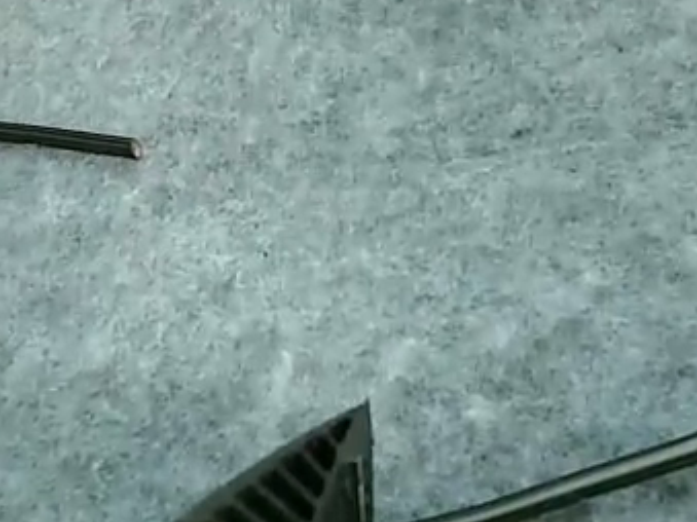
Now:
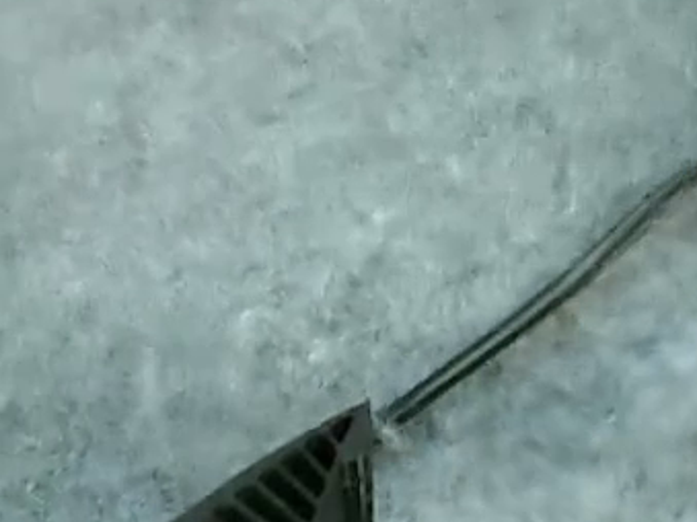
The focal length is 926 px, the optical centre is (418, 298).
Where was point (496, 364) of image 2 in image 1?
[681, 484]
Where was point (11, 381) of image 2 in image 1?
[115, 343]
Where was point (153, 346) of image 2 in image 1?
[289, 351]
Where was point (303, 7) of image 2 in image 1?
[559, 48]
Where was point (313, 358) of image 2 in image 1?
[467, 416]
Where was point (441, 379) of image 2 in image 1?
[612, 483]
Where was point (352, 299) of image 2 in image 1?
[533, 363]
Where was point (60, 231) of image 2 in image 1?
[225, 200]
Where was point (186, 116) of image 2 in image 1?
[400, 122]
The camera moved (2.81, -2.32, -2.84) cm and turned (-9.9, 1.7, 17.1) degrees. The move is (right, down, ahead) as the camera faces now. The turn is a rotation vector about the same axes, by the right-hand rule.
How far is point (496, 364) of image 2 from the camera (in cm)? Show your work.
Match in image 1: (681, 484)
Lens distortion: small
Without the rotation = (681, 484) rotated by (9.9, -1.7, -17.1) degrees = (667, 244)
Disparity in x = 667 - 496 = 171 px
Pixels from centre = 667 - 418 = 249 px
Depth = (focal length * move right - pixels from centre * move ahead) / disparity = (926 * 2.81 - 249 * (-2.84)) / 171 = (2602.06 - (-707.16)) / 171 = 3309.22 / 171 = 19.4 cm
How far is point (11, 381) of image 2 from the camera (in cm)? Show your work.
Match in image 1: (115, 343)
Lens distortion: small
Without the rotation = (115, 343) rotated by (9.9, -1.7, -17.1) degrees = (88, 277)
Disparity in y = 277 - 381 = -104 px
Pixels from centre = 277 - 298 = -21 px
Depth = (focal length * move down - pixels from centre * move ahead) / disparity = (926 * (-2.32) - (-21) * (-2.84)) / (-104) = (-2148.32 - 59.64) / (-104) = -2207.96 / (-104) = 21.2 cm
